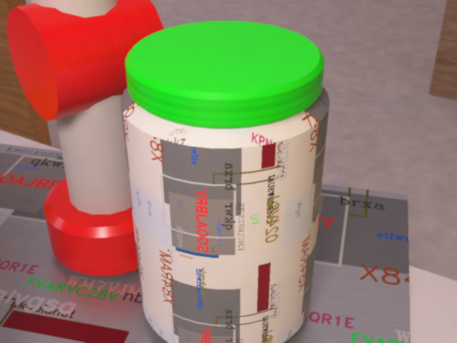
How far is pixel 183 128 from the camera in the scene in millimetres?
231

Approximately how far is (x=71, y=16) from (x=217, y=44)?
7.2cm

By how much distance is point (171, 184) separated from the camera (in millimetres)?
242

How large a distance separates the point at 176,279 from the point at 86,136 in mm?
91

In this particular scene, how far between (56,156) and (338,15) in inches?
111.86

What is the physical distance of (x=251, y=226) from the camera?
248 millimetres

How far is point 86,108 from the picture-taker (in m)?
0.30

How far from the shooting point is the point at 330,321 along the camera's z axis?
12.45 inches

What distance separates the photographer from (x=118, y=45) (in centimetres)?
28.7

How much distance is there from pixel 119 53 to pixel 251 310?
5.28 inches

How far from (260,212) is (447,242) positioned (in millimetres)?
1452

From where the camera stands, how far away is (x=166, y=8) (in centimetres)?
319.5

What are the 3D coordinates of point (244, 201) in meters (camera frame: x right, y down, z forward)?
(0.006, 0.012, 0.241)

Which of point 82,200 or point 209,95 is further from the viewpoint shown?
point 82,200

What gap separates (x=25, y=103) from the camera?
1422mm

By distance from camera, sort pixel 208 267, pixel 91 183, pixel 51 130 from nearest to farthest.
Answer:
pixel 208 267 < pixel 91 183 < pixel 51 130

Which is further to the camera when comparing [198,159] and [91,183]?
[91,183]

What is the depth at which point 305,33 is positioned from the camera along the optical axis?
288.3cm

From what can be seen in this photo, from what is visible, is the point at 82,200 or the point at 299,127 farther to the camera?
the point at 82,200

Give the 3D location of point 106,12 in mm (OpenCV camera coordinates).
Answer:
(-57, -75, 288)

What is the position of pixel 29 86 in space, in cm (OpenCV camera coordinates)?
(-9.9, -4.2, 30.5)

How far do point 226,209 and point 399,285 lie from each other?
14.5 cm

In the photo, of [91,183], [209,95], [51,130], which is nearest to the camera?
[209,95]
